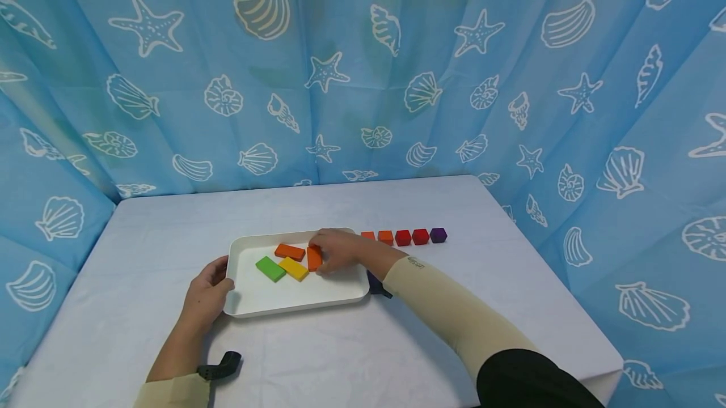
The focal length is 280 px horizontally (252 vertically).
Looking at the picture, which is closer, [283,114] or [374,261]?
[374,261]

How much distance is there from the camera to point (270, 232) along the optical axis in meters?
0.659

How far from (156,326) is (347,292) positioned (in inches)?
13.43

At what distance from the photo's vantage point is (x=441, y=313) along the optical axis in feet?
1.307

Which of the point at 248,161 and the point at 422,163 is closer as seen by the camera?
the point at 248,161

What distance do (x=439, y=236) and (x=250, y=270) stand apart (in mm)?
436

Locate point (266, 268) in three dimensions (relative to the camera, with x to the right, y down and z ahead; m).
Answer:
(-0.189, 0.147, 0.586)

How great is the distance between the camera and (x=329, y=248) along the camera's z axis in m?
0.558

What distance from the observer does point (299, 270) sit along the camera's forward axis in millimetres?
585

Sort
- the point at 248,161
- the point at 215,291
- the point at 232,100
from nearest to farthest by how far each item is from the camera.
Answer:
1. the point at 215,291
2. the point at 232,100
3. the point at 248,161

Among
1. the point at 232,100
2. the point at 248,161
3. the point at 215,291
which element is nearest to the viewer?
the point at 215,291

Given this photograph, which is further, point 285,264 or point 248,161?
point 248,161

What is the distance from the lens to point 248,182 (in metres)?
0.769

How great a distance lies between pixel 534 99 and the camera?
0.708 m

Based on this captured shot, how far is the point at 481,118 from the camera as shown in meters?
0.749

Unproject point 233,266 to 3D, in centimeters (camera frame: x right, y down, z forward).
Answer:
(-26.1, 14.4, 59.4)

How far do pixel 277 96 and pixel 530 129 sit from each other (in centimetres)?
64.7

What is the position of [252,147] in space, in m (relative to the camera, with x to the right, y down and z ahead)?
(-0.254, -0.153, 0.682)

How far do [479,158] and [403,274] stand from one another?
0.581 m

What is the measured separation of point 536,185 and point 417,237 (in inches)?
15.04

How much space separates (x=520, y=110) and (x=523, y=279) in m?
0.472

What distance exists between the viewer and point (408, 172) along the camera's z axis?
32.94 inches

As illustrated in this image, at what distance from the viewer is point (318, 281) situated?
58.1cm
